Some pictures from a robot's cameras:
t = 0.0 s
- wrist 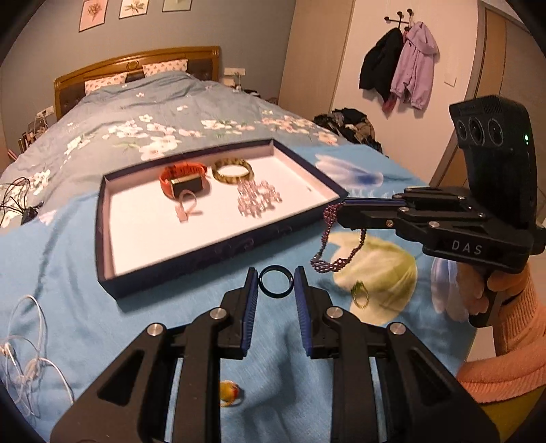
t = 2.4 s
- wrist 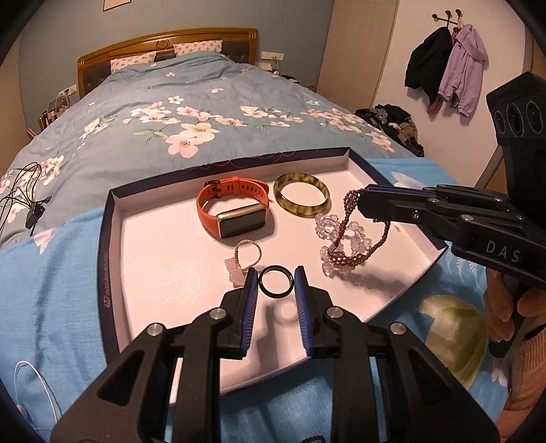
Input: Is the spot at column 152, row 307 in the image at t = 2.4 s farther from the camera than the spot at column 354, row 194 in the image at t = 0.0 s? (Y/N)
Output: N
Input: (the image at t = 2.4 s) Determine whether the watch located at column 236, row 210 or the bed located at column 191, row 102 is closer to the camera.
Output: watch
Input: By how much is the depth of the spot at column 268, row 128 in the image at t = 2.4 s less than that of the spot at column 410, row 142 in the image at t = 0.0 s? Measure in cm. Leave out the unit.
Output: 76.9
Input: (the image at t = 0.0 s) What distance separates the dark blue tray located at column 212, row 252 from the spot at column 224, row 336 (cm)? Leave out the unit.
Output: 11.5
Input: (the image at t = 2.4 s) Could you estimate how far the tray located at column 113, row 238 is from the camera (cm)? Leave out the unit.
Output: 14.2
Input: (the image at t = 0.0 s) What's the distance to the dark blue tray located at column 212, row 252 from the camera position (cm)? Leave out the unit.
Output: 17.8
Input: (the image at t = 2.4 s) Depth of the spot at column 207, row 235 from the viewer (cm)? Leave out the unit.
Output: 17.6
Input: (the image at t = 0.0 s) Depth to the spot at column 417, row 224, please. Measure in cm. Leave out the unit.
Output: 11.1
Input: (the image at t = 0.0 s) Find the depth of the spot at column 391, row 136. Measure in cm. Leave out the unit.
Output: 142.1
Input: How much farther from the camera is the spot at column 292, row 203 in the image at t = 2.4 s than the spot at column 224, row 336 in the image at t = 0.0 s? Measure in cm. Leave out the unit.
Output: 13.5
